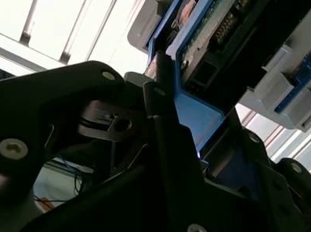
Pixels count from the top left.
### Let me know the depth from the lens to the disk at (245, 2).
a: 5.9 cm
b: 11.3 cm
b

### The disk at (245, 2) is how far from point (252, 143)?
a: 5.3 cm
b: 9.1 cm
a

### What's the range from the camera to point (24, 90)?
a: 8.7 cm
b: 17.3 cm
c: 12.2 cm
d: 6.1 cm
a

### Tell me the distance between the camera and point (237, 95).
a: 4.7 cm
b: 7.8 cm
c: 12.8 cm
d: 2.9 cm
c

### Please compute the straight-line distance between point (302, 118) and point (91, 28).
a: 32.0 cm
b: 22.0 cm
b

